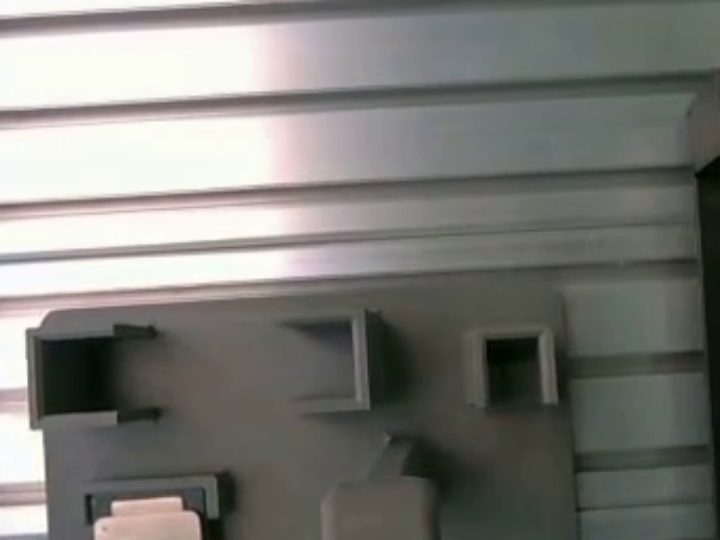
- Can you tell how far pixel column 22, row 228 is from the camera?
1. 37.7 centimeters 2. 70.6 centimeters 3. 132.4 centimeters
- 1.
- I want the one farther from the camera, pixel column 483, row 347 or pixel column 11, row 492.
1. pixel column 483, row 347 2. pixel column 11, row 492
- 2.
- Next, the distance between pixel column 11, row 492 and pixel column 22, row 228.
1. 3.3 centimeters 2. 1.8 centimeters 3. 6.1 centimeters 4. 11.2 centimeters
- 4.
